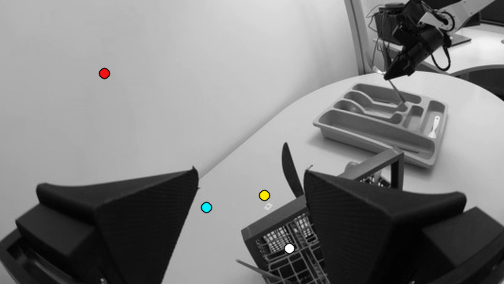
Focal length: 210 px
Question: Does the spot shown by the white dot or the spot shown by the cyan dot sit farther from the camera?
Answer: spot shown by the cyan dot

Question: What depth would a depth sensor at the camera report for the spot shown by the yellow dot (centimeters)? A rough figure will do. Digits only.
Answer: 52

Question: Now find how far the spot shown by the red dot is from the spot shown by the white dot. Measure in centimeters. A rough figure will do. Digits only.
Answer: 54

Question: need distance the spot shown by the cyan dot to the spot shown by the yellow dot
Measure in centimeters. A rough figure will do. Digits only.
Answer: 16

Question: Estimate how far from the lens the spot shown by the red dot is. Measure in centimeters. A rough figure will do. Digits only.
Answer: 42

